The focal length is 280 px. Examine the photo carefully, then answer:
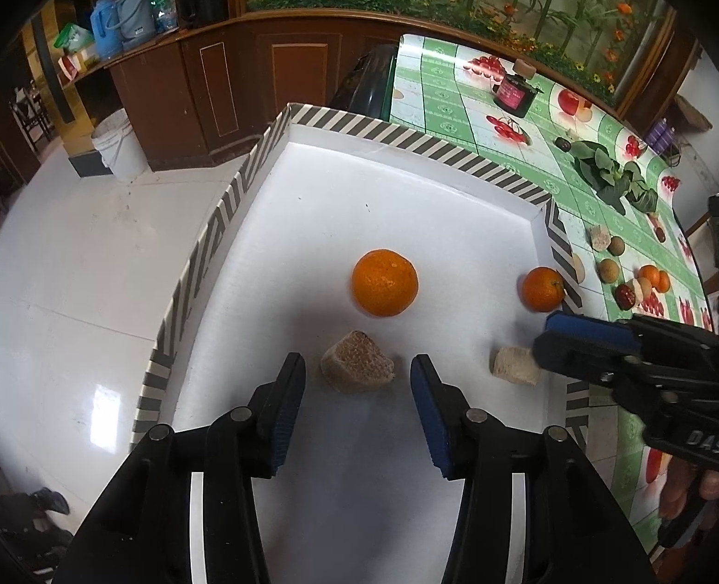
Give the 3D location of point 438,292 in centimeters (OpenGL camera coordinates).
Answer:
(4.8, 0.0, -16.9)

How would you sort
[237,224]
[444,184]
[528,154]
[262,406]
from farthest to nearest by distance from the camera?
[528,154] > [444,184] > [237,224] > [262,406]

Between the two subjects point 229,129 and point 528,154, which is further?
point 229,129

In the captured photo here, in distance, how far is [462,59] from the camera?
1.146ft

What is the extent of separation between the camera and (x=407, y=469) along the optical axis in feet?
0.41

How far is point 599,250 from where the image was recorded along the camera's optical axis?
0.22 meters

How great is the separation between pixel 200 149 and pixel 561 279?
4.833 feet

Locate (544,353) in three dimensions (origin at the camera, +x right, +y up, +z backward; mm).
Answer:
(85, -28, -108)

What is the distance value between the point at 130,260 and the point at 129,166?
0.62 metres

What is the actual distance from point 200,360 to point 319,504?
93 mm

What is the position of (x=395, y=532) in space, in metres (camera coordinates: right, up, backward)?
(0.019, -0.125, -0.108)

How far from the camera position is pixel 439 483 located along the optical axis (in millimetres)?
123

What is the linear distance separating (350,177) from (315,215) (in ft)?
0.15

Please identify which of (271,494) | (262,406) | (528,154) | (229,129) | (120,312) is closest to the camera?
(262,406)

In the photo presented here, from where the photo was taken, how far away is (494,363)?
0.498 feet

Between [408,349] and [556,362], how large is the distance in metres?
0.08

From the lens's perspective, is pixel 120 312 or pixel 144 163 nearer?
pixel 120 312

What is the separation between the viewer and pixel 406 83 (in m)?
0.32

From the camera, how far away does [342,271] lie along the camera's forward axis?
0.16m

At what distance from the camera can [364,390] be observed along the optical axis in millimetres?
129

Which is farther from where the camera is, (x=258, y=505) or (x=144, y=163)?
(x=144, y=163)

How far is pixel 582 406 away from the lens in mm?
122

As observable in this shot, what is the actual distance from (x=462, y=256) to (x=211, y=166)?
1443mm
